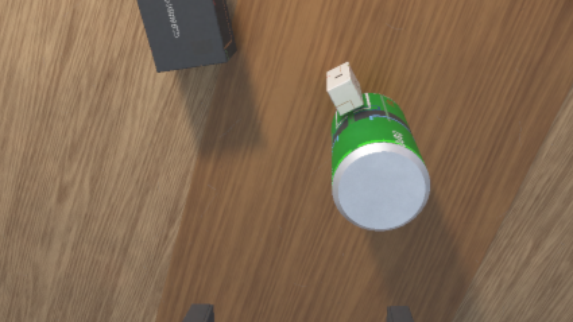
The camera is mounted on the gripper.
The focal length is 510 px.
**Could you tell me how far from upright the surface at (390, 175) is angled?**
about 90 deg

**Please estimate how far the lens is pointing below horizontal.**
about 65 deg

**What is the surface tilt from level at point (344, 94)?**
about 0 deg

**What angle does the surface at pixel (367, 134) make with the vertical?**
about 0 deg

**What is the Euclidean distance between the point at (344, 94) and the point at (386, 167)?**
about 76 mm

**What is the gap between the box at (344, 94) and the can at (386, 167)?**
about 6 mm

